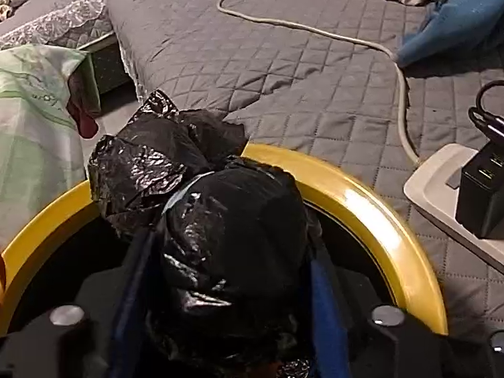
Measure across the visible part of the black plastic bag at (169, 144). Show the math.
Real span: about 5.9 cm
Edge pixels: (98, 205), (209, 112)
Span in pixels = sqrt((209 - 98)^2 + (205 - 112)^2) = 145 px
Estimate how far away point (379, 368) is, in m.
0.06
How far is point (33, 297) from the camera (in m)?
0.24
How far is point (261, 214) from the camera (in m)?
0.11
